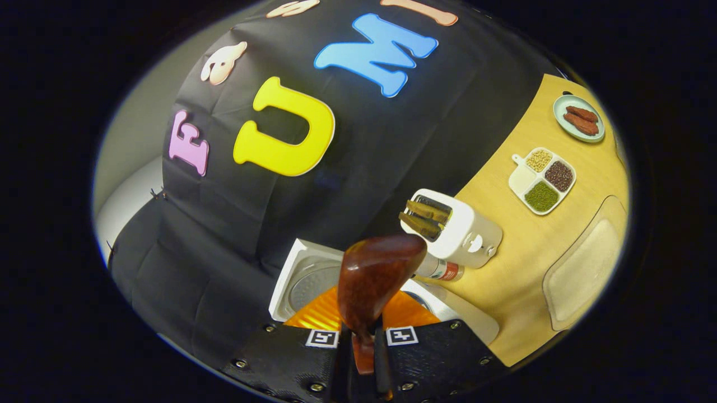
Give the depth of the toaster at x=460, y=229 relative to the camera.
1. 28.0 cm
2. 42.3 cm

1

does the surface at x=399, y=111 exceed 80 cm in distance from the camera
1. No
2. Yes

1

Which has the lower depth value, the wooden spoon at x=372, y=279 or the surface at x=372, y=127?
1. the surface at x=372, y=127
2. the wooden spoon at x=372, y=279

2

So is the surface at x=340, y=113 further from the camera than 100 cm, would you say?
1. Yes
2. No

2

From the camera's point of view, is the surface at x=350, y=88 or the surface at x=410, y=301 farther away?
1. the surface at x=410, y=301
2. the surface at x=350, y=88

2

